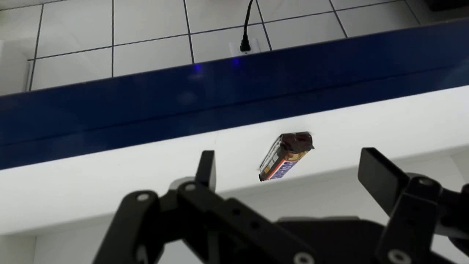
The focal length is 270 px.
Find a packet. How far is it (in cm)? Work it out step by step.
Location: (284, 158)
Edge pixels: (273, 143), (293, 166)
Apparent size = sqrt((293 - 273)**2 + (166 - 143)**2) = 30 px
Real size ~ 3.0 cm
Distance from the camera = focal length * real size / apparent size = 270 * 3.0 / 30 = 27.0 cm
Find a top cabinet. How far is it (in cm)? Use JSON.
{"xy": [110, 121], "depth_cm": 23.1}
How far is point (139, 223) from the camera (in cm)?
9.4
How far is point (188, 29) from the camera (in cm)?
73.0
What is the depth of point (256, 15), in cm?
75.0
